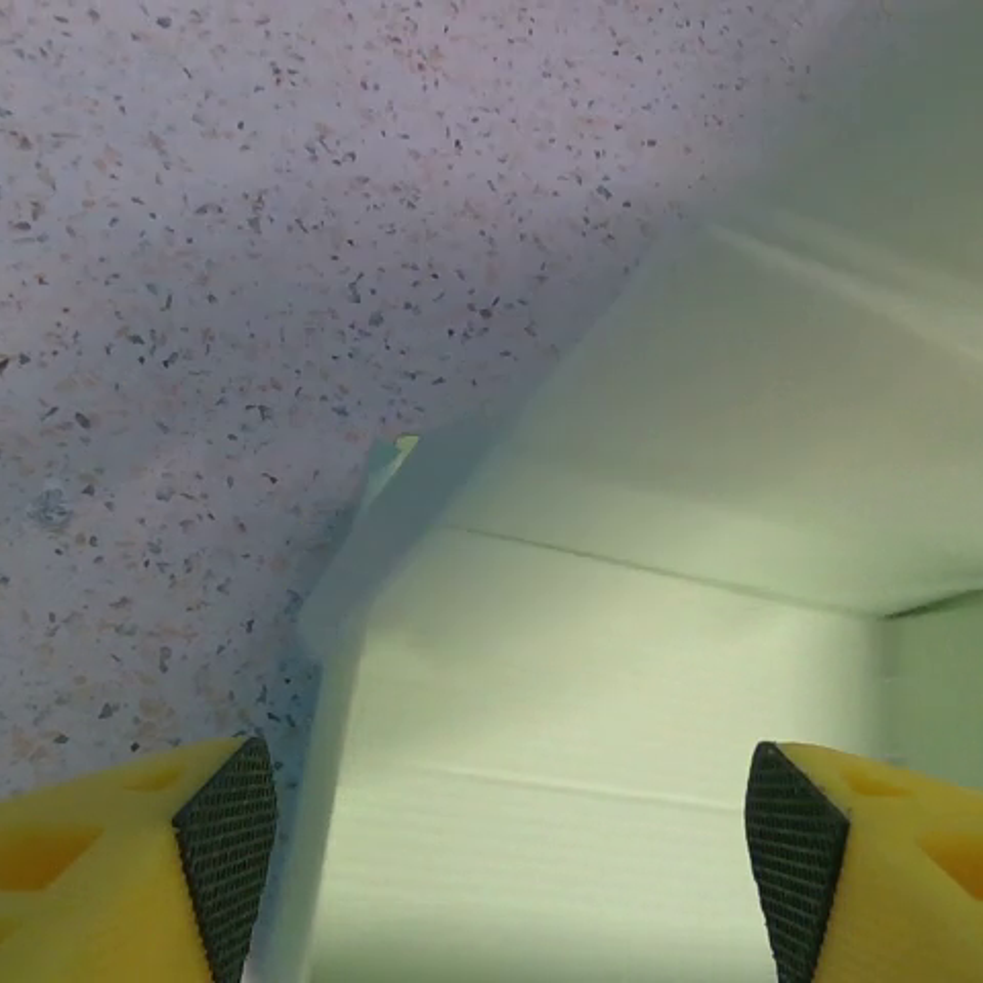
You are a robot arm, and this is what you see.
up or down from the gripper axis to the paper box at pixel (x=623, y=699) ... Down.
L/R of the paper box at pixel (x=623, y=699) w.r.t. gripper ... Right.
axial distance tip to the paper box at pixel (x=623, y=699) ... 3.1 inches.
